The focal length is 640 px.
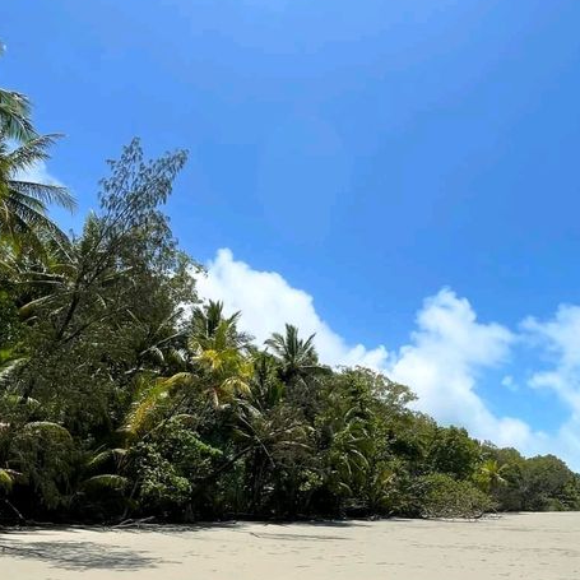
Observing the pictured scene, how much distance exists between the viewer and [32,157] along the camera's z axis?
2201 cm

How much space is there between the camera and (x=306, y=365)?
122ft

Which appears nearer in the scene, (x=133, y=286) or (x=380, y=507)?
(x=133, y=286)

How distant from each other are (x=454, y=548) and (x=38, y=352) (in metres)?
12.9

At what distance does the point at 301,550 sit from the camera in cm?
1700

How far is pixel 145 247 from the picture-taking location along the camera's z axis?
1433cm

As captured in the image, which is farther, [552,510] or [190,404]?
[552,510]

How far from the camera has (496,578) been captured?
11904 mm

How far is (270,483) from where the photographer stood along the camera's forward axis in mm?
32328

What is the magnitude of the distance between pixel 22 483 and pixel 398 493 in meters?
25.4

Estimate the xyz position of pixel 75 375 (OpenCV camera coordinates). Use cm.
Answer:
(-468, 188, 1415)

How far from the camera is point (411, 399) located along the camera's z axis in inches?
1768

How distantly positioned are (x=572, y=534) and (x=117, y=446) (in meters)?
21.2

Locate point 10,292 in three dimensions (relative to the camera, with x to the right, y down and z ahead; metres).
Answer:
(-9.81, 0.10, 22.81)

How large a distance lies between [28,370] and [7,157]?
865cm

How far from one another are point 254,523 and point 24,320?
45.6 feet

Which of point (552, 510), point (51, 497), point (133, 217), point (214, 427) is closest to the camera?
point (133, 217)

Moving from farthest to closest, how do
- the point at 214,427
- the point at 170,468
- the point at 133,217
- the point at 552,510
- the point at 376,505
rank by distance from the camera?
the point at 552,510
the point at 376,505
the point at 214,427
the point at 170,468
the point at 133,217

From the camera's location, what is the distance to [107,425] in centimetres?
2204

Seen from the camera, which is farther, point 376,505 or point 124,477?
point 376,505

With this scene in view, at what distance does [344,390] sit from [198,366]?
36.4 ft

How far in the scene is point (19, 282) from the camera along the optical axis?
21924 mm

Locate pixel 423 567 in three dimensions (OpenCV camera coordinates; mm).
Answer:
(2810, 5827, 13263)
